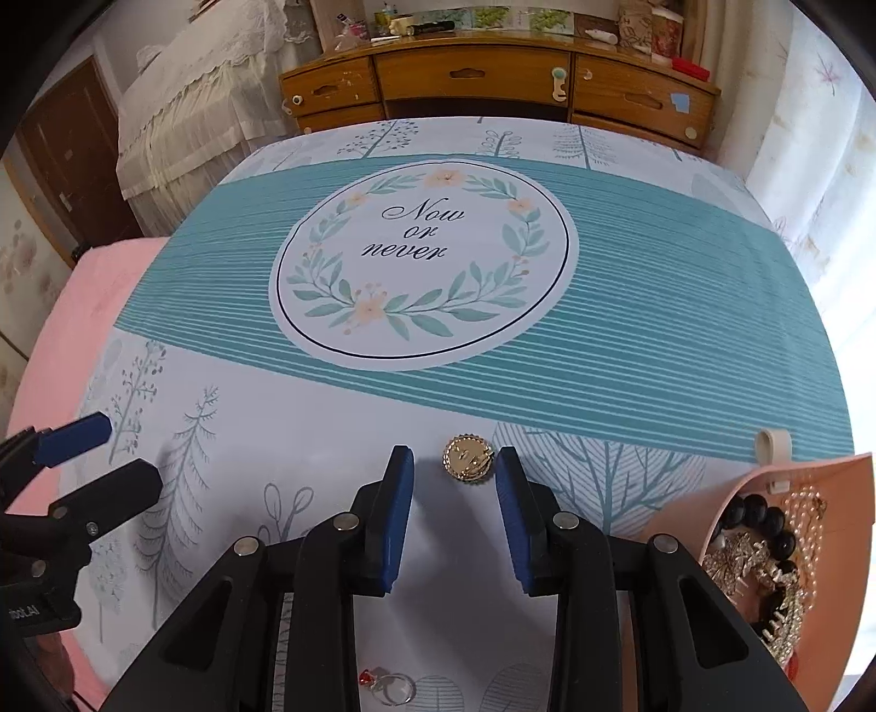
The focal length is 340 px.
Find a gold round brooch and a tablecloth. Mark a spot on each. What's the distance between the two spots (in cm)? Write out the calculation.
Gold round brooch: at (468, 459), depth ~ 13.0 cm
Tablecloth: at (328, 438), depth ~ 14.2 cm
Offset across the image ~ 6.3 cm
Depth offset = 14.2 - 13.0 = 1.2 cm
Straight-line distance = sqrt(offset across the image**2 + depth offset**2) = sqrt(6.3**2 + 1.2**2) = 6.4 cm
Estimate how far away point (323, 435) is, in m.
0.143
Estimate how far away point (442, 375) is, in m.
0.151
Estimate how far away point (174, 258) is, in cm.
24.7
